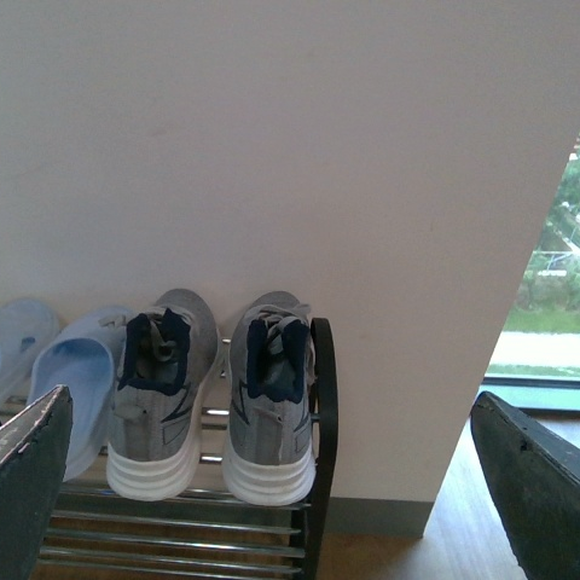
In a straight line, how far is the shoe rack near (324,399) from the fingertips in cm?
36
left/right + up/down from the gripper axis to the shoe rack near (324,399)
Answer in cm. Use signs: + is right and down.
(7, 23)
